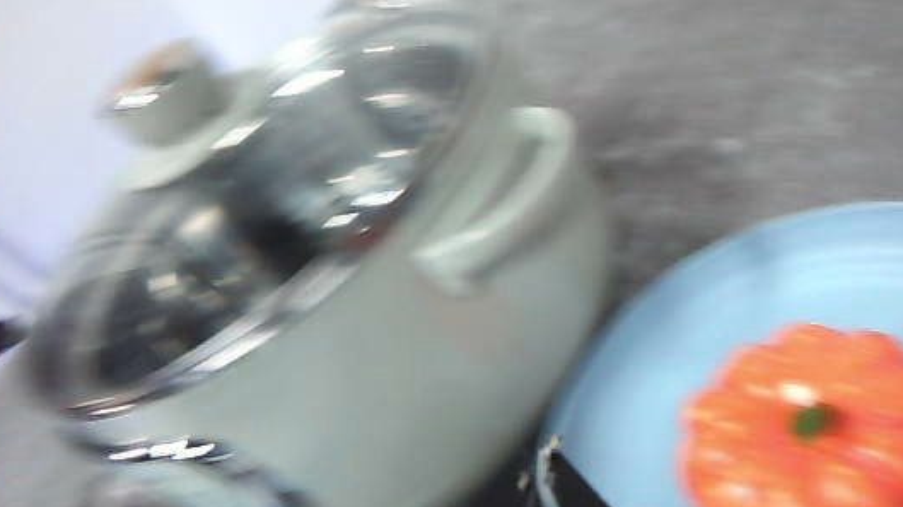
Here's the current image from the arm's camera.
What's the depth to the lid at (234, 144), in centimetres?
The distance from the camera to the lid at (234, 144) is 29.9 centimetres.

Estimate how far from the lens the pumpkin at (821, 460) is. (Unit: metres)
The distance from the camera to the pumpkin at (821, 460) is 0.211 metres.

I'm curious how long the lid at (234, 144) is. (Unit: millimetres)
From one end to the other, the lid at (234, 144) is roughly 235 millimetres.

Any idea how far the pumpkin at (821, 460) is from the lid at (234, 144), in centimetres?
The real-world distance between the pumpkin at (821, 460) and the lid at (234, 144) is approximately 23.9 centimetres.

